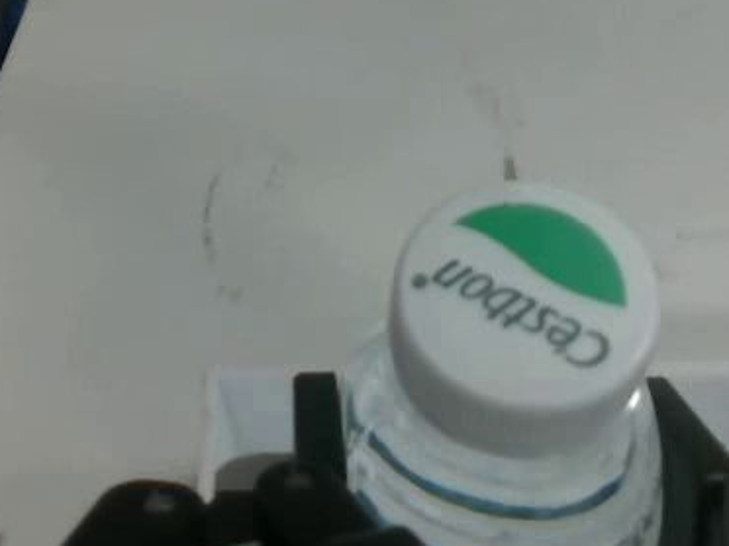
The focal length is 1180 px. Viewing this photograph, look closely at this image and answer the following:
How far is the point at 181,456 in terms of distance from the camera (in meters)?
0.41

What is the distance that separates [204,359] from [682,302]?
17.2cm

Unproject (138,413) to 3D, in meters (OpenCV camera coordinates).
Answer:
(-0.081, 0.051, 0.422)

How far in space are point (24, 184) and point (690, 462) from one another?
367mm

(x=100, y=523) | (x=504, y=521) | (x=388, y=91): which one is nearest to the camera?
(x=100, y=523)

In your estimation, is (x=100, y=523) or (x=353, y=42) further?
(x=353, y=42)

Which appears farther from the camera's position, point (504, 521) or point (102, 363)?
point (102, 363)

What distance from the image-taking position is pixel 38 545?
0.40 meters

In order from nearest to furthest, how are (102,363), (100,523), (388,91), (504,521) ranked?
(100,523), (504,521), (102,363), (388,91)

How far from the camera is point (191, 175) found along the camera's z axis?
1.540ft

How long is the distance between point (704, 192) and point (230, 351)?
186 millimetres

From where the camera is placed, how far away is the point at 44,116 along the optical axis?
488 millimetres

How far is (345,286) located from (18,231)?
0.437 ft

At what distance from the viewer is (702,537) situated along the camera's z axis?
15.5 cm

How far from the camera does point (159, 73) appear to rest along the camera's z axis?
1.624 ft

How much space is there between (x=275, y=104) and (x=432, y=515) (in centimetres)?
34.5

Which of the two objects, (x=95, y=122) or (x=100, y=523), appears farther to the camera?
(x=95, y=122)

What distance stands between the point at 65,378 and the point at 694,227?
9.32 inches

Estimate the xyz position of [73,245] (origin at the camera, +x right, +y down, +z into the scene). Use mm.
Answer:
(-114, -11, 457)

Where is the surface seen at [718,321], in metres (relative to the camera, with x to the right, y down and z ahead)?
(0.123, 0.017, 0.426)

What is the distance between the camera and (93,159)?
18.74 inches

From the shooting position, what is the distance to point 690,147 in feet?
1.51

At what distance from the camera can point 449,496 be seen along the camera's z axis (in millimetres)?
154
